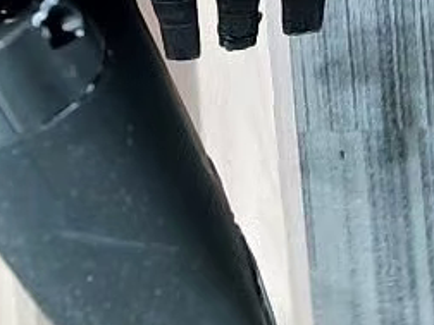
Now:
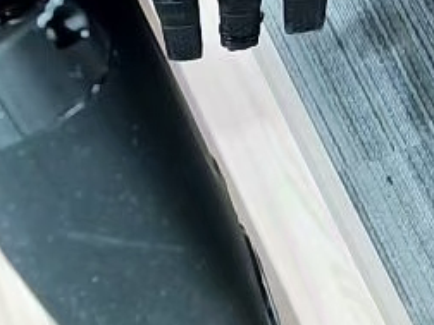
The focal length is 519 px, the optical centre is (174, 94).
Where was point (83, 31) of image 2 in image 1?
on the gripper
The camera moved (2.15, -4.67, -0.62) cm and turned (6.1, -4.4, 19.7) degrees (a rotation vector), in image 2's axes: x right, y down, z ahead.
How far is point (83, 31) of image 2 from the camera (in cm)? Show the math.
In image 1: it moves with the camera, so can't triangulate
Estimated depth ≈ 5.9 cm
